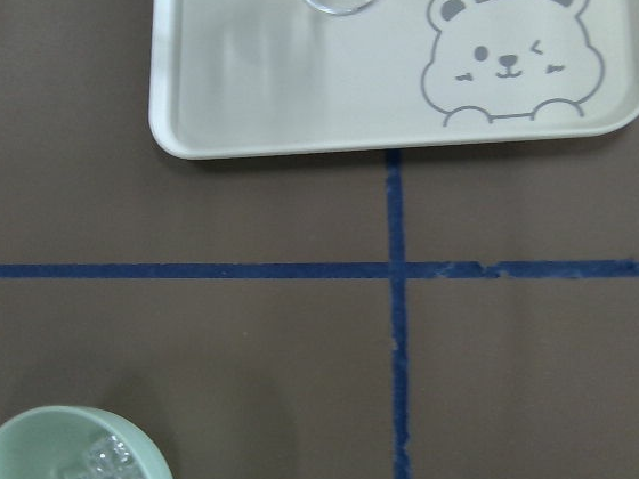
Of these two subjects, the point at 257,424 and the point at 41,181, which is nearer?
the point at 257,424

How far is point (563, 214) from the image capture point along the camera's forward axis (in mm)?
300

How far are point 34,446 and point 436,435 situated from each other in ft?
0.82

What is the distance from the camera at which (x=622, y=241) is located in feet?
0.96

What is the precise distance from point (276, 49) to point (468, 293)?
201 millimetres

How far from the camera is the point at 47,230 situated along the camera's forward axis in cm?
38.2

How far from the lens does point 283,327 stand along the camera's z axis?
0.33 m

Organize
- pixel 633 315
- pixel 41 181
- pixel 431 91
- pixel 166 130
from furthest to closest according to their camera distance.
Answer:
pixel 41 181 > pixel 166 130 > pixel 431 91 > pixel 633 315

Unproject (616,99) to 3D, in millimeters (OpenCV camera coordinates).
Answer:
(168, -79, 297)

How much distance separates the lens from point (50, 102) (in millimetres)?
392

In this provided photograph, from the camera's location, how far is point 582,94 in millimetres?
302

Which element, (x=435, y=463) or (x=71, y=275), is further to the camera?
(x=71, y=275)

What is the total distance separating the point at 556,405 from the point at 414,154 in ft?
0.54

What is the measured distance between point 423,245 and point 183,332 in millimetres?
166

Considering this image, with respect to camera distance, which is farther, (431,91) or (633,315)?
(431,91)

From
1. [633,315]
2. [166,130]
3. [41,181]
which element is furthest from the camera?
[41,181]

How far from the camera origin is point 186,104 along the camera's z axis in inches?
14.21

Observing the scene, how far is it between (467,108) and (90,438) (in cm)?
31.9

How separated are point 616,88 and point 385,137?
0.13 metres

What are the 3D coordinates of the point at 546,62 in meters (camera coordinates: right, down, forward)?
(0.133, -0.104, 0.309)

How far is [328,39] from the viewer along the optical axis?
0.34 meters

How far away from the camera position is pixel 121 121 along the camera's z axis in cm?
37.6

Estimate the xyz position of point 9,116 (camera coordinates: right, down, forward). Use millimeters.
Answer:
(-237, -94, 400)
